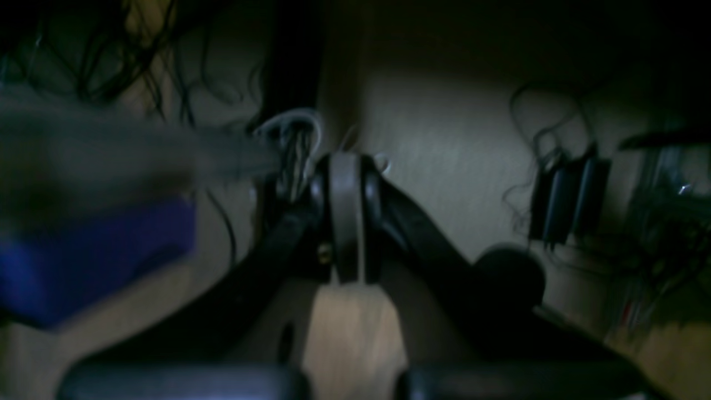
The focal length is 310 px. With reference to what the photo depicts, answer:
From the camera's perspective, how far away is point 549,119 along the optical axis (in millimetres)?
394
